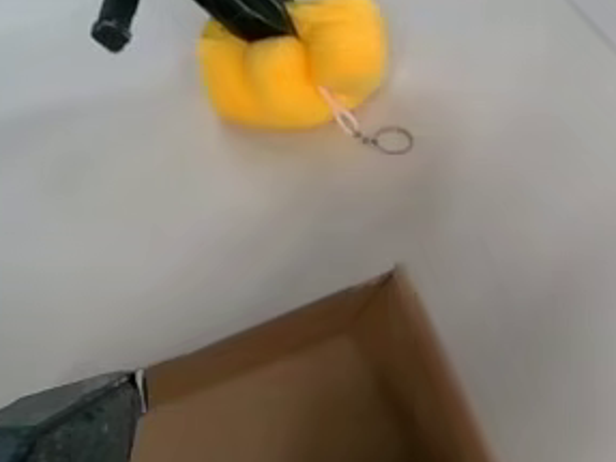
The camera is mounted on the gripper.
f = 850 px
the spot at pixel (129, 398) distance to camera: 10.4 centimetres
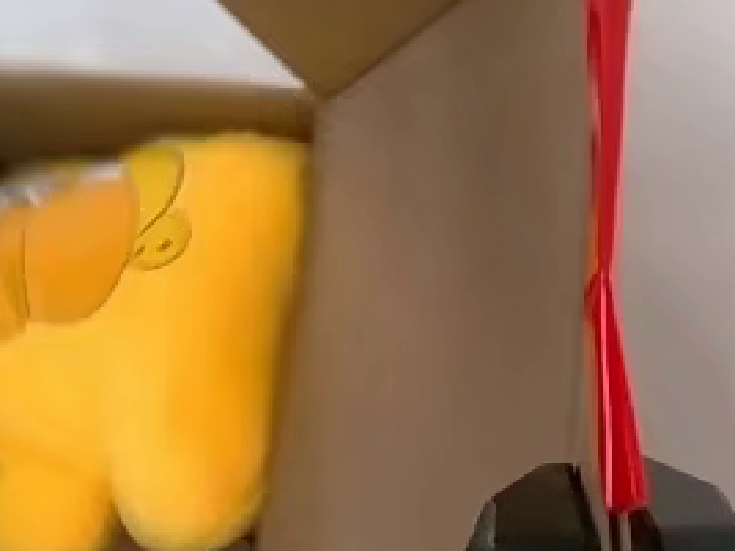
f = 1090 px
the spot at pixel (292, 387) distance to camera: 21.5 centimetres
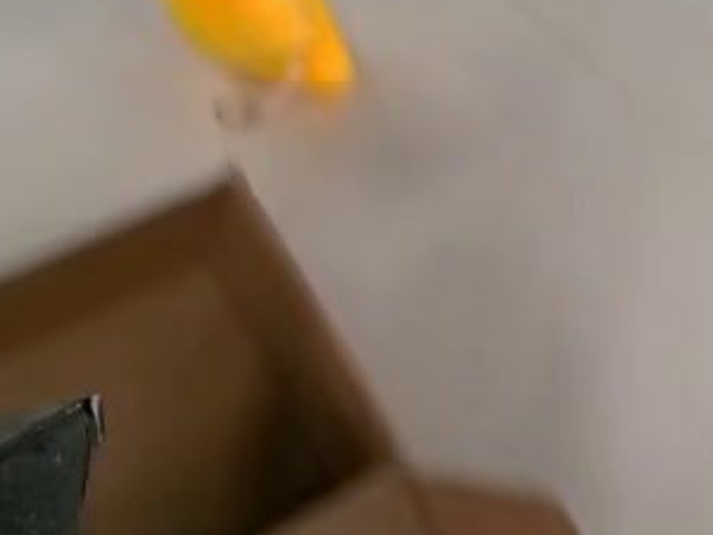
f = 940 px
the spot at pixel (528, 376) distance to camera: 30.3 centimetres
